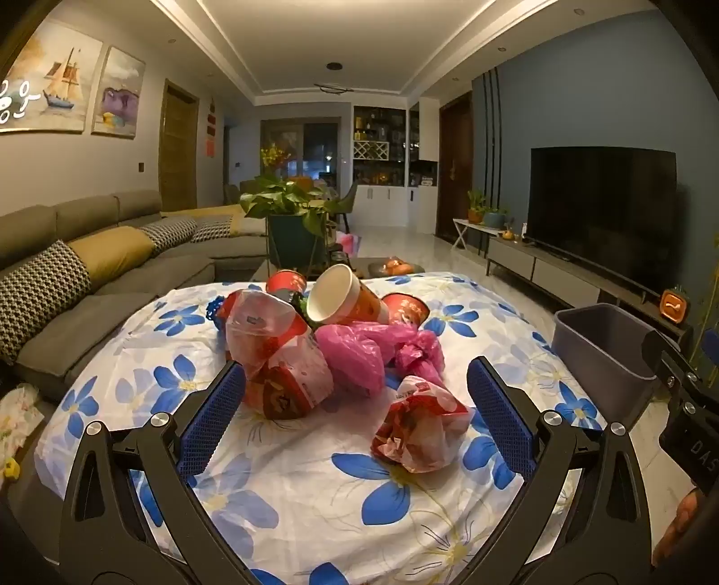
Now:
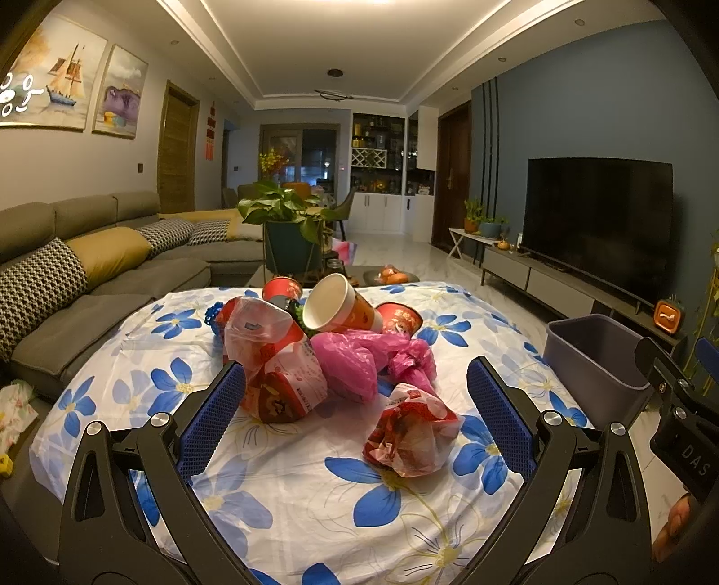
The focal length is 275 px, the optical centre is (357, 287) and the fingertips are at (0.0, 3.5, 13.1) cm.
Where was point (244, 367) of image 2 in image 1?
[245, 365]
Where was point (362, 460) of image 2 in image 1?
[370, 455]
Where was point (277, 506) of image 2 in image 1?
[282, 505]
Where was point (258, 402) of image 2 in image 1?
[262, 397]
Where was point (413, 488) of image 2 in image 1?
[422, 484]
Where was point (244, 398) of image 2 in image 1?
[247, 396]
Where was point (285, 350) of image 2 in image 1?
[289, 344]
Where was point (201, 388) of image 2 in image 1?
[203, 385]
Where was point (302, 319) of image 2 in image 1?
[306, 312]
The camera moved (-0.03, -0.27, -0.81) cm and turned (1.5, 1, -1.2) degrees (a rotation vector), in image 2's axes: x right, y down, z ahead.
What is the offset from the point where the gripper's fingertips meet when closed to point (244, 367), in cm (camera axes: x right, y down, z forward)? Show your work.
Same point in image 1: (245, 365)
Lens distortion: small
With the camera's turn undone = (245, 365) rotated by (-1.5, -1, 1.2) degrees = (237, 371)
Parallax in x = 237 - 244 = -7 px, too small to triangulate
Depth ≈ 22.4 cm
Right of the camera ≈ -10.1 cm
Down from the camera ≈ 7.2 cm
Offset = (right, down, depth) - fingertips = (-10.1, 7.2, 22.4) - (0.0, 3.5, 13.1) = (-10.1, 3.7, 9.3) cm
Between the fingers? no
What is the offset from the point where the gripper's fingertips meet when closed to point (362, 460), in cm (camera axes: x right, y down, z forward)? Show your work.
Same point in image 1: (370, 455)
Lens distortion: too large to triangulate
Depth ≈ 22.4 cm
Right of the camera ≈ 0.5 cm
Down from the camera ≈ 16.5 cm
Offset = (right, down, depth) - fingertips = (0.5, 16.5, 22.4) - (0.0, 3.5, 13.1) = (0.5, 13.0, 9.3) cm
Between the fingers? no
